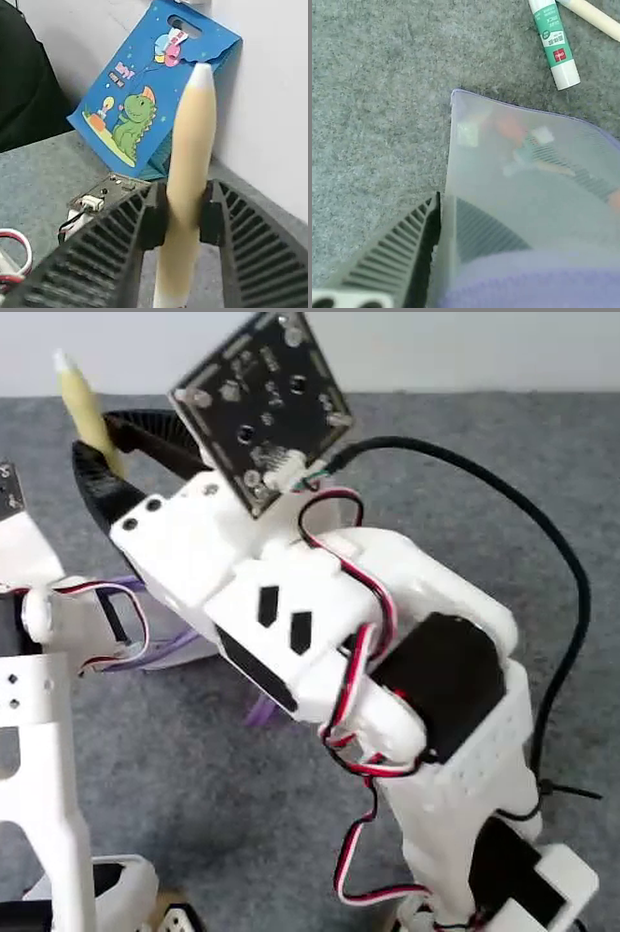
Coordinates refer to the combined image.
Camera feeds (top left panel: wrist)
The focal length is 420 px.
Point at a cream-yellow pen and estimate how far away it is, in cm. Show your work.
Position in the image: (186, 140)
Endpoints: (166, 197), (201, 202)
Apparent size = sqrt((201 - 166)**2 + (202 - 197)**2) = 35 px
Actual size ~ 1.0 cm
Depth = focal length * actual size / apparent size = 420 * 1.0 / 35 = 12.0 cm
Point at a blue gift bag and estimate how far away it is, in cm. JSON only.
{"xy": [152, 86], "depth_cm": 63.6}
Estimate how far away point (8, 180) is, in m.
0.60
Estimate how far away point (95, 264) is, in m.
0.09
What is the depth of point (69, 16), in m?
0.92
